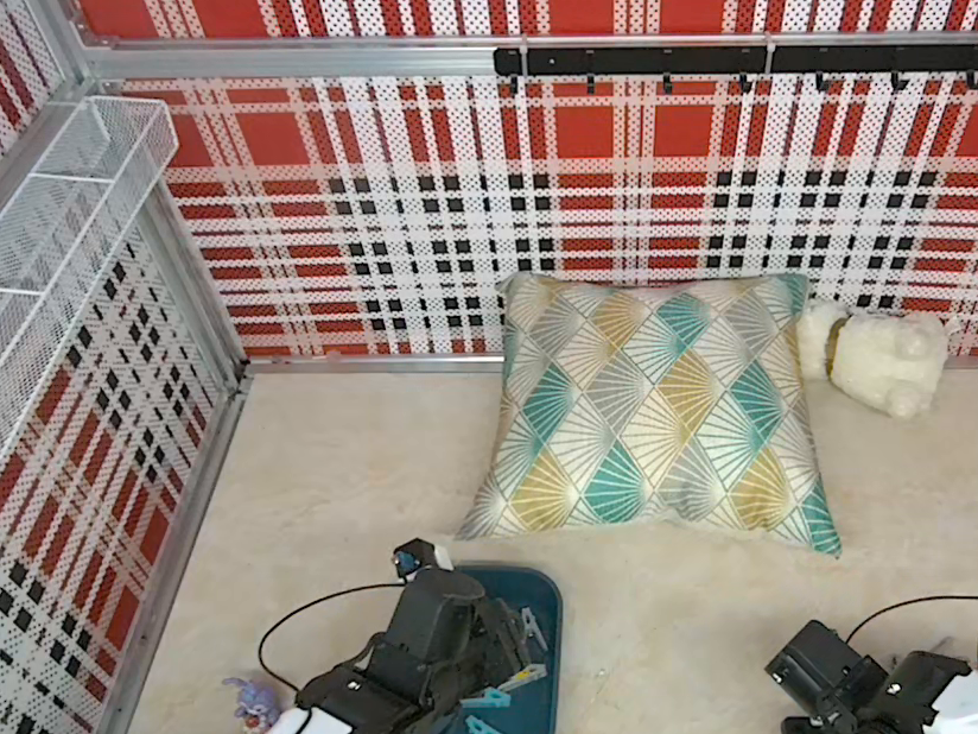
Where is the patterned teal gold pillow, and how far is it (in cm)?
(624, 406), 96.4 cm
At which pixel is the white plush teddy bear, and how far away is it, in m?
(871, 365), 1.129 m
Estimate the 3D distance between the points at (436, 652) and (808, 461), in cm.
49.5
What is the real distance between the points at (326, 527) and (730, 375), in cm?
52.8
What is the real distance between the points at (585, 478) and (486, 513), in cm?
11.7
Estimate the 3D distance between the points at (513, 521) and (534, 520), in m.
0.024
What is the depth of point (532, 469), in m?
0.958
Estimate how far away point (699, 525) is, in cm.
96.1
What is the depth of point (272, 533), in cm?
106.7
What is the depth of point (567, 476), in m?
0.950
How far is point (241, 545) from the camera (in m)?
1.067
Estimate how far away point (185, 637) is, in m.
0.967
